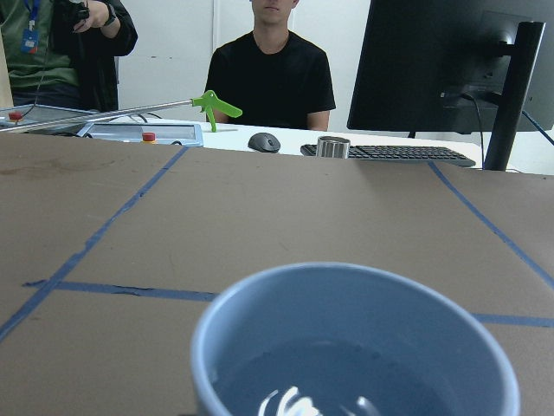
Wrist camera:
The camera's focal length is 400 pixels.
Question: How long would a straight line from the monitor at (425, 69) to the spot at pixel (112, 80) be? (in cm)
Answer: about 138.8 cm

Question: From the camera's point of view, which is nearer: the monitor at (425, 69) or the spot at pixel (151, 295)?
Answer: the spot at pixel (151, 295)

Question: Which would the camera see as farther away: the spot at pixel (70, 288) or the spot at pixel (280, 221)?
Answer: the spot at pixel (280, 221)

Question: does the spot at pixel (235, 370) sit further than 34 cm away from the lens
Yes or no?
Answer: no

Question: Distance from the spot at pixel (74, 140) to the spot at pixel (520, 398)? (in cm)
Answer: about 66.3 cm

Question: The spot at pixel (520, 398) or the spot at pixel (112, 80): which one is farther away from the camera?
Answer: the spot at pixel (112, 80)

Question: From this vantage point, how far off is the spot at pixel (74, 140)? (in cm)
Answer: about 64.6 cm

